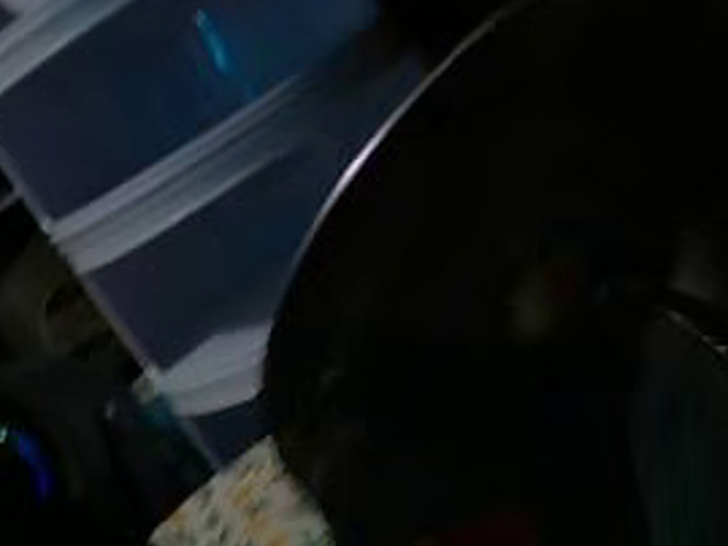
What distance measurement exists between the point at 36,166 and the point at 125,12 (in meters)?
0.10

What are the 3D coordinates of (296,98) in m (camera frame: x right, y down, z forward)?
(-0.035, -0.090, 0.550)

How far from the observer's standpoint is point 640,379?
0.10 metres

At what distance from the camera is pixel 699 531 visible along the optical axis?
0.09m

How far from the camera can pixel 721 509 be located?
9.1 cm

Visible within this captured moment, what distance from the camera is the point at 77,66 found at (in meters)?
0.55

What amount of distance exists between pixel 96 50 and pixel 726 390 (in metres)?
0.50

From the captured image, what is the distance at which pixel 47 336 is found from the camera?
2.938ft

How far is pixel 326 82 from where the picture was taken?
0.56m

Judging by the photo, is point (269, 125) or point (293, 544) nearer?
point (293, 544)

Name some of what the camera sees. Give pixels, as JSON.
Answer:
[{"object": "stacked translucent blue container", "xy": [136, 109]}]

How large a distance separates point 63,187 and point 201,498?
19.9 cm

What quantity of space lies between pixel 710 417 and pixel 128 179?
0.50m

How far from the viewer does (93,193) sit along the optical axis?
575 millimetres

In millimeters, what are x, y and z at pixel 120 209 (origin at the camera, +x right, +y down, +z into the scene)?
(-130, -34, 567)

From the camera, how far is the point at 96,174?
1.870 ft

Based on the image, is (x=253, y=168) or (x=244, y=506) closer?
(x=244, y=506)
